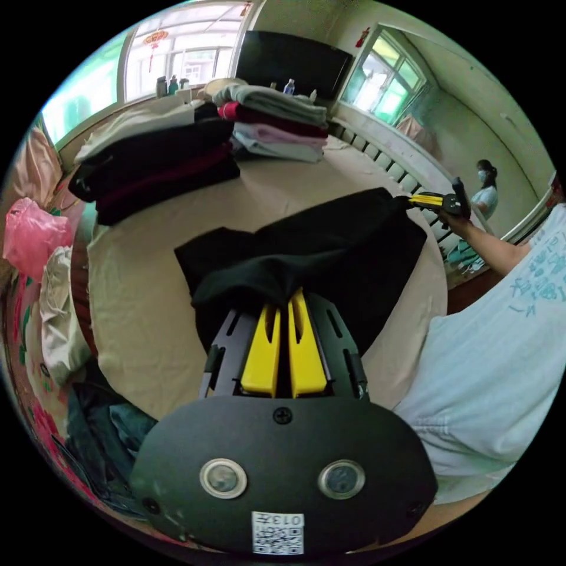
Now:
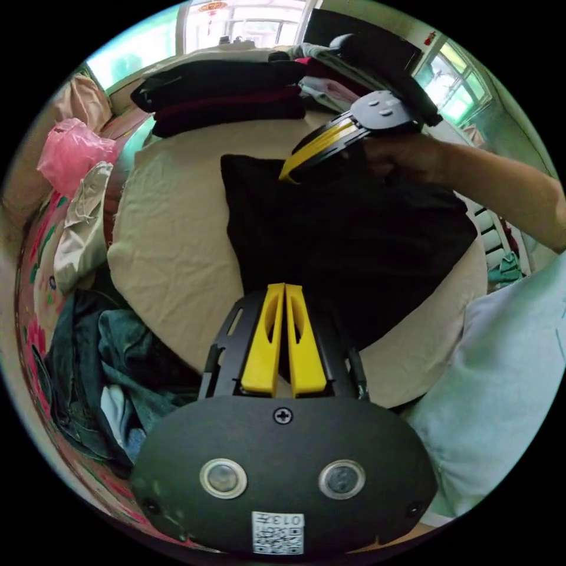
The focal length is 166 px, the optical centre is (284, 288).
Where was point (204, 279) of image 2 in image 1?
[188, 379]
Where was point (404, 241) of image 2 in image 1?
[348, 294]
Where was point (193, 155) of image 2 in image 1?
[142, 250]
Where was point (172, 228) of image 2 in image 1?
[146, 337]
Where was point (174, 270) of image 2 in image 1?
[161, 375]
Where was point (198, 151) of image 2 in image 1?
[146, 243]
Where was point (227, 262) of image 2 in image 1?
[201, 361]
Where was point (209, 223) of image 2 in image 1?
[176, 328]
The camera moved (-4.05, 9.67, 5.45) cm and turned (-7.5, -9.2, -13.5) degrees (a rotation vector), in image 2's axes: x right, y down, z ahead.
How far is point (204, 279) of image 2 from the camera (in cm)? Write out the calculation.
Match in image 1: (188, 379)
Lens distortion: too large to triangulate
Depth ≈ 21.8 cm
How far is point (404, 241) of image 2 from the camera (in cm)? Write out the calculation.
Match in image 1: (348, 294)
Lens distortion: too large to triangulate
Depth ≈ 26.0 cm
